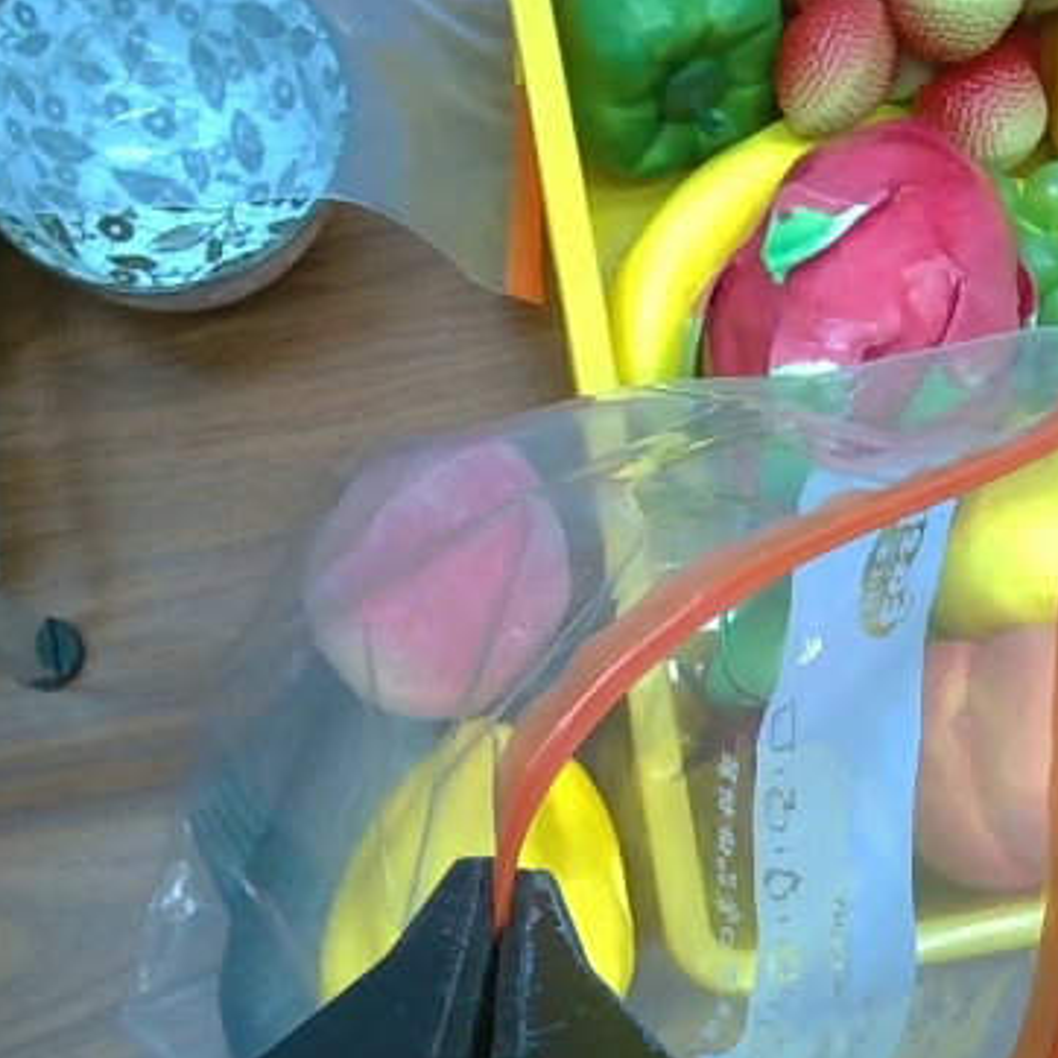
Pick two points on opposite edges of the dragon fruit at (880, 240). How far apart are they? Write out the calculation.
Actual span ≈ 8.0 cm
Opposite edges: (719, 275), (1008, 214)
Apparent span = √((1008 - 719)² + (275 - 214)²) = 295 px
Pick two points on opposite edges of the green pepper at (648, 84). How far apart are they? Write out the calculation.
Actual span ≈ 6.6 cm
Opposite edges: (571, 84), (773, 84)
Apparent span = 773 - 571 = 202 px
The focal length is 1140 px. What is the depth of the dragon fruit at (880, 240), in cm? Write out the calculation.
Distance from the camera = focal length × actual span / apparent span = 1140 × 8.0 / 295 = 30.9 cm
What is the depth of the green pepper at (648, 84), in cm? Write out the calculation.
Distance from the camera = focal length × actual span / apparent span = 1140 × 6.6 / 202 = 37.2 cm
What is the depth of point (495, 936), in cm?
12.0
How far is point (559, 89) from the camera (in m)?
0.336
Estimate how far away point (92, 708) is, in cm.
36.4
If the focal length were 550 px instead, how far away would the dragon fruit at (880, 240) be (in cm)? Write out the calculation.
Distance from the camera = focal length × actual span / apparent span = 550 × 8.0 / 295 = 14.9 cm
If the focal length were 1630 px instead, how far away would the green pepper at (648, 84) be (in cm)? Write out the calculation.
Distance from the camera = focal length × actual span / apparent span = 1630 × 6.6 / 202 = 53.3 cm
